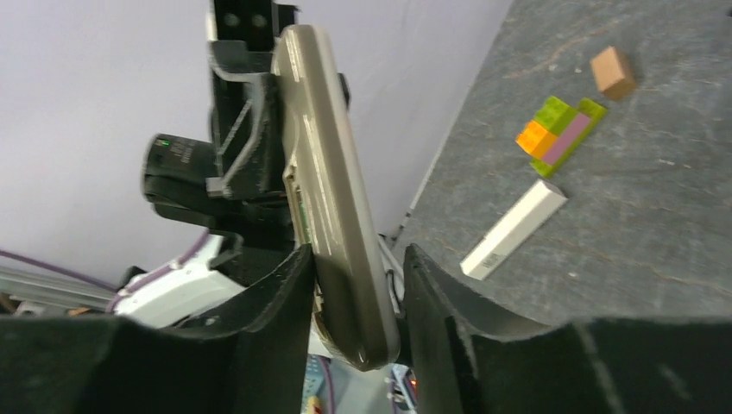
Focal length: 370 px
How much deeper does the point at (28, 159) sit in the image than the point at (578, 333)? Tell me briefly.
Relative to the point at (578, 333), the point at (28, 159) is further back by 58 centimetres.
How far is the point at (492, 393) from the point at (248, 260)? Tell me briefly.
Between the point at (492, 393) and the point at (248, 260), the distance is 30 centimetres.
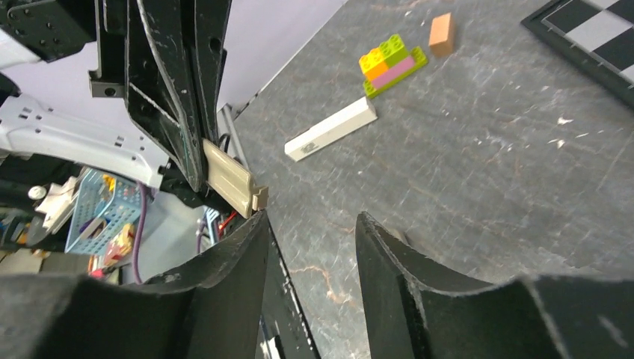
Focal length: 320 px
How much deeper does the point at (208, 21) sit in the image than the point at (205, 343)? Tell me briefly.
Relative to the point at (205, 343), the point at (208, 21) is further back by 11 centimetres.
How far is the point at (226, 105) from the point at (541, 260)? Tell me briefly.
Between the point at (226, 105) and the point at (541, 260), the distance is 71 centimetres.
